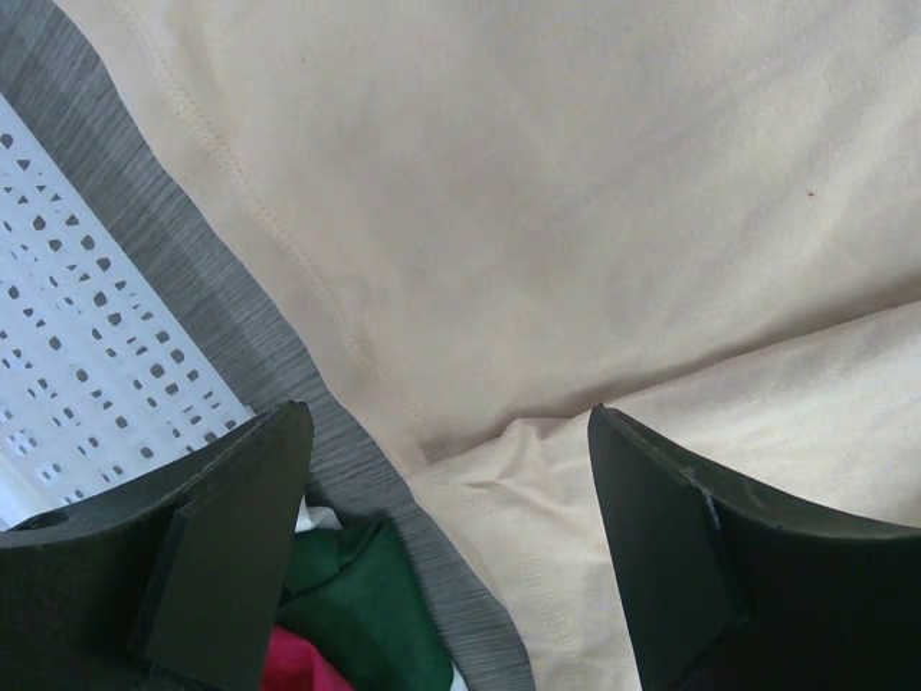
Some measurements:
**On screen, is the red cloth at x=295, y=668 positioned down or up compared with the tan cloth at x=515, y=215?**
Down.

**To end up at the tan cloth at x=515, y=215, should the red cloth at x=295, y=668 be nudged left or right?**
Right.

